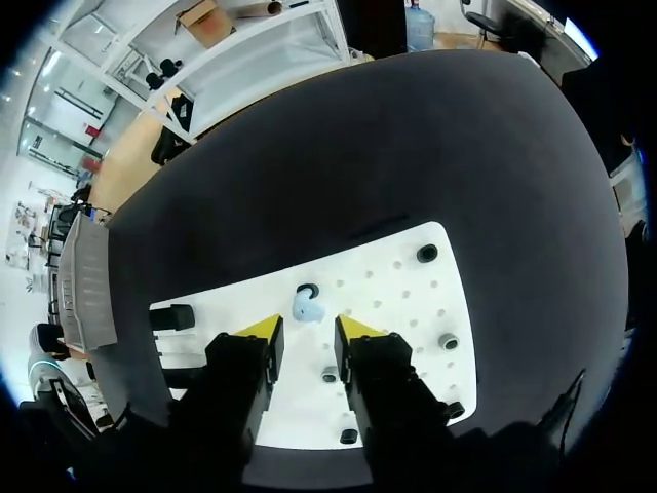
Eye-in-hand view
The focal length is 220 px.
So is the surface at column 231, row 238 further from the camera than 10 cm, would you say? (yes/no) yes
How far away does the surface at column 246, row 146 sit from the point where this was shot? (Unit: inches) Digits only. 7.7
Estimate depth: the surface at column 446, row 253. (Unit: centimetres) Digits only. 12.6
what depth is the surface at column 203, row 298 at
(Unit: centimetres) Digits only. 16.8
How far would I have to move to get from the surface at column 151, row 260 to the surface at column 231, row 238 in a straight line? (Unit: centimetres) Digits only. 13.4
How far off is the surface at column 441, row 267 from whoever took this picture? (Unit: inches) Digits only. 4.9
